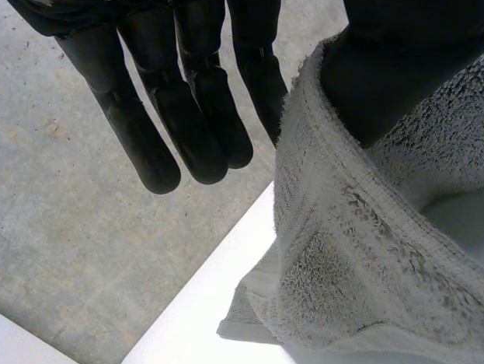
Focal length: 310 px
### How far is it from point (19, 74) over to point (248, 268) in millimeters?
553 mm

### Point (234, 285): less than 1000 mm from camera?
Yes

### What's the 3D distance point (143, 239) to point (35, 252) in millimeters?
201 mm

